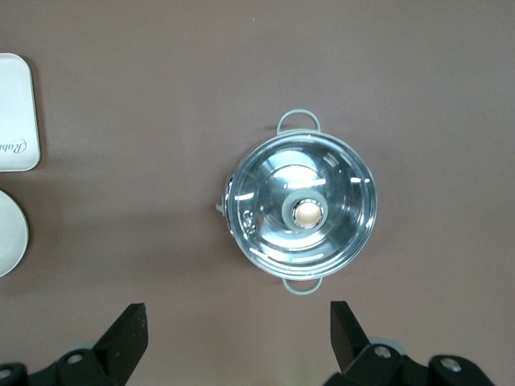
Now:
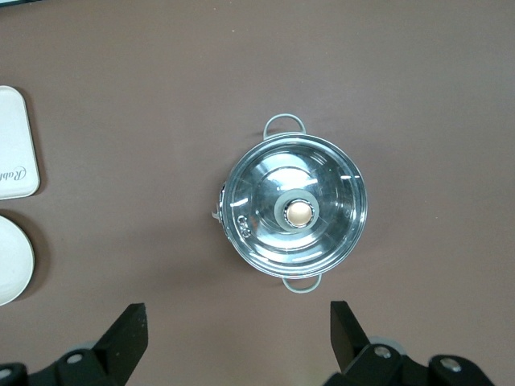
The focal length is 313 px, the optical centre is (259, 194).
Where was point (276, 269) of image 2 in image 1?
[277, 268]
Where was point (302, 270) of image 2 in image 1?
[303, 271]
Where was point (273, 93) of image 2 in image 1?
[289, 87]
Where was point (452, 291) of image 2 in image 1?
[450, 304]
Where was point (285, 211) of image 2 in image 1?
[293, 211]
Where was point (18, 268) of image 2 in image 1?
[11, 243]
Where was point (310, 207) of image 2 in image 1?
[319, 209]
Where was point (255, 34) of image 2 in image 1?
[276, 25]
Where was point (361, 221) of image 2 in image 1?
[368, 226]
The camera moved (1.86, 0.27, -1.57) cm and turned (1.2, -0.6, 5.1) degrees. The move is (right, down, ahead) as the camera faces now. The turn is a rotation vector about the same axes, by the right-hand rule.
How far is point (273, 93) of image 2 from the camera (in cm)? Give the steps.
Same point in image 1: (289, 87)
Lens distortion: small
With the camera's turn undone = (289, 87) rotated by (-1.2, 0.6, -5.1) degrees = (283, 92)
Shift in x = 283 - 273 = 10 px
Pixels from centre = 283 - 259 = 24 px
Depth = (focal length × move right - pixels from centre × move ahead) / shift = (313 × 1.86 - 24 × (-1.57)) / 10 = (582.18 - (-37.68)) / 10 = 619.86 / 10 = 62.0 cm
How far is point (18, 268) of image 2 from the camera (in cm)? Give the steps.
Same point in image 1: (11, 243)
Lens distortion: small
With the camera's turn undone = (11, 243) rotated by (-1.2, 0.6, -5.1) degrees = (21, 271)
Shift in x = 21 - 18 = 3 px, too small to triangulate
Depth by eye ≈ 63.7 cm
